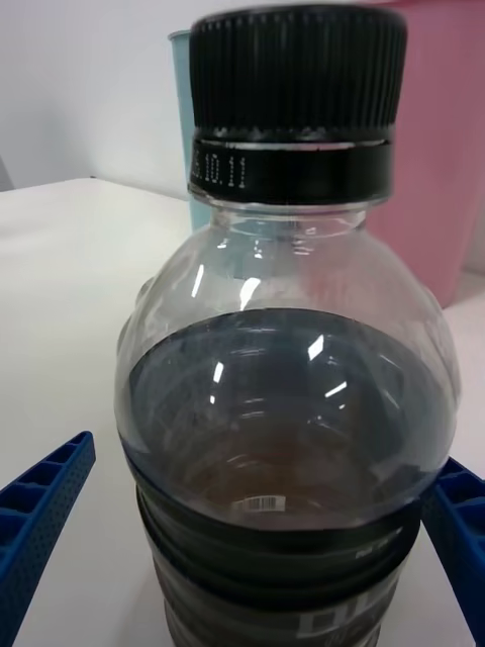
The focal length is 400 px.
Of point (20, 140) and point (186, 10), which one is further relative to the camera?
point (20, 140)

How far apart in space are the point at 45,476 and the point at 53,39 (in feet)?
3.345

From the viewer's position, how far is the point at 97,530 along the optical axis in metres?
0.182

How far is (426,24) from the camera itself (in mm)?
236

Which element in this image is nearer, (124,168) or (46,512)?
(46,512)

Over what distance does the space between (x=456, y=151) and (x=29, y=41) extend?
3.386ft

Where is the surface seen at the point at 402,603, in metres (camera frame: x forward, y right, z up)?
(0.153, 0.064, -0.108)

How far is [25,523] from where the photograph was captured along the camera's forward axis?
94 mm

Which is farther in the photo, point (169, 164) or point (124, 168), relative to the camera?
point (124, 168)

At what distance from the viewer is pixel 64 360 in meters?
0.300

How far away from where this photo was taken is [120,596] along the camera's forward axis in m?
0.157

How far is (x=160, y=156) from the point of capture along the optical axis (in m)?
0.728

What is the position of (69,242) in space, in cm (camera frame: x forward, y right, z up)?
(53.5, -22.9, 11.4)

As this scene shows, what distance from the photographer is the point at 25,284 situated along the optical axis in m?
0.420

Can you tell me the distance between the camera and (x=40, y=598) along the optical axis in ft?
0.518

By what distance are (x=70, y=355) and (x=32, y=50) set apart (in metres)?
0.957

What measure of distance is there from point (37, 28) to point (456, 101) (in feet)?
3.178

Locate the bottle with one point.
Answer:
[284, 404]
